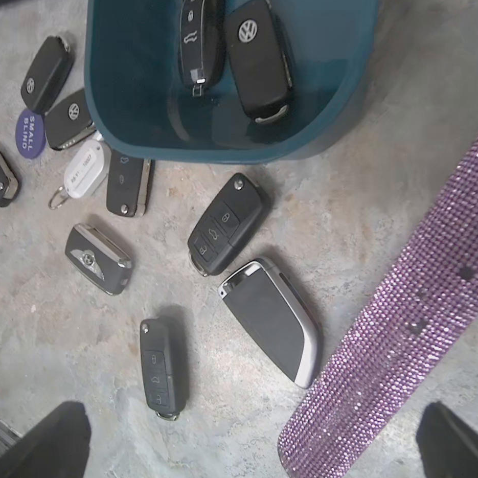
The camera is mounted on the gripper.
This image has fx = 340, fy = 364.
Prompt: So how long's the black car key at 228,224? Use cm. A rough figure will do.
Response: 7 cm.

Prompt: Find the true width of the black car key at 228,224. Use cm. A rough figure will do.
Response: 3 cm.

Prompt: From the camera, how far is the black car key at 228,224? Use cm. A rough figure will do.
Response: 22 cm.

